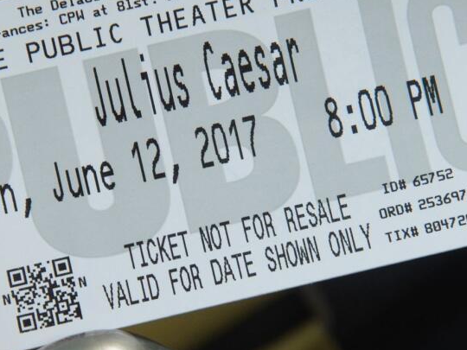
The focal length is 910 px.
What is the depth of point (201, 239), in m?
0.132
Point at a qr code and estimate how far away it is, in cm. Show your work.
Position in the image: (44, 295)
Endpoints: (5, 305), (86, 281)
Span in the image = √((86 - 5)² + (305 - 281)²) = 84 px
Physical span ≈ 1.2 cm
Distance from the camera = focal length × physical span / span in the image = 910 × 1.2 / 84 = 13.0 cm
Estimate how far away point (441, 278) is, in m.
0.199
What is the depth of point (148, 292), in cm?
13.1
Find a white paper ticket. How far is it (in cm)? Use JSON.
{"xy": [297, 98], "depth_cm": 13.3}
